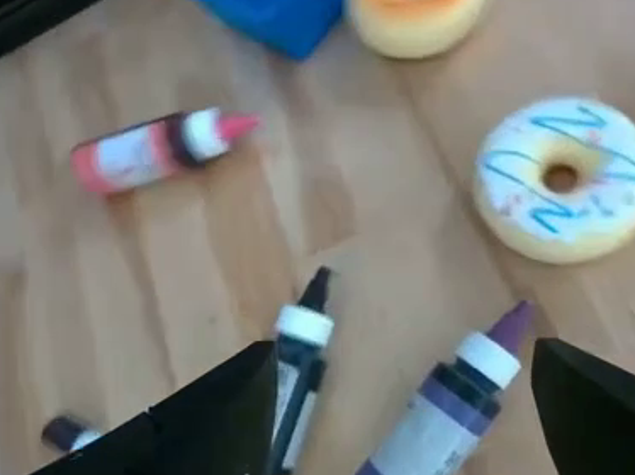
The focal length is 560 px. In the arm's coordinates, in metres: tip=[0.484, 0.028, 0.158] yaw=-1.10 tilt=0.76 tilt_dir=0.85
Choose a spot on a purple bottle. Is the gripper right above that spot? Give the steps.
Purple bottle: pixel (432, 433)
Where the gripper would land: (505, 429)
Error right in the image: about -0.026 m
Error up in the image: about -0.003 m
Image right, in the arm's axes = (cos(yaw), sin(yaw)) = (cos(-1.10), sin(-1.10)) = (0.454, -0.891)
Image up, in the arm's axes = (-sin(yaw), cos(yaw)) = (0.891, 0.454)
Move = error right * image right + error up * image up = -0.026 * (0.454, -0.891) + (-0.003) * (0.891, 0.454) = (-0.014, 0.022) m
Goal = tip + move = (0.484, 0.028) + (-0.014, 0.022) = (0.470, 0.050) m
Length of the move = sqrt((-0.014)^2 + 0.022^2) = 0.026 m
Lined up (within 0.02 m)? 0.026 >= 0.02, so no
